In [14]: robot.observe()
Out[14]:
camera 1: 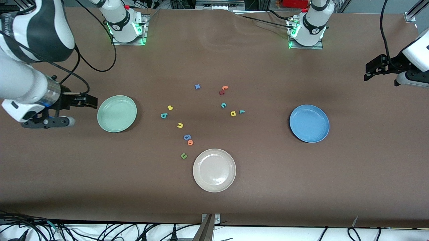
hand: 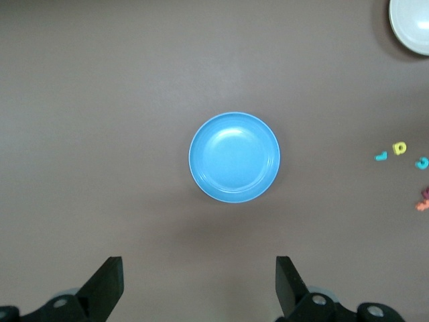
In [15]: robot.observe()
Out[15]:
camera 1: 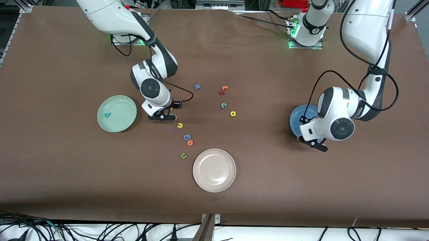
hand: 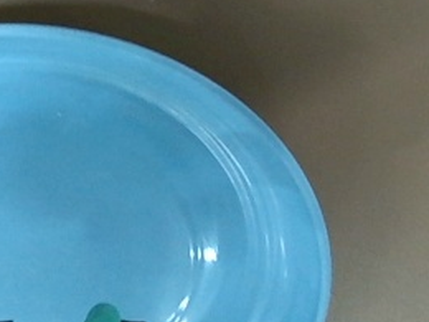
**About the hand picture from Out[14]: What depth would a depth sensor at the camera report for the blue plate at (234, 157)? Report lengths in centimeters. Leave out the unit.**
57.9

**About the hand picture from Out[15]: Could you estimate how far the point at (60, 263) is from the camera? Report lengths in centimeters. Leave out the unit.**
21.9

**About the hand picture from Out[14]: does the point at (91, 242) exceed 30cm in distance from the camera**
yep

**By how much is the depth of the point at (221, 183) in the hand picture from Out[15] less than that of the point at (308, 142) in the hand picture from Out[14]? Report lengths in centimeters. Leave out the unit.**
37.2

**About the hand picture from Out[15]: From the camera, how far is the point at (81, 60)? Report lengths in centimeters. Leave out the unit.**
17.3

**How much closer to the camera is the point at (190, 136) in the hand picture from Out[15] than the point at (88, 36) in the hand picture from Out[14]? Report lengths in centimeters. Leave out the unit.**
34.7

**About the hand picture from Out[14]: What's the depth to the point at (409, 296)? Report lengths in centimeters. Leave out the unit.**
63.5

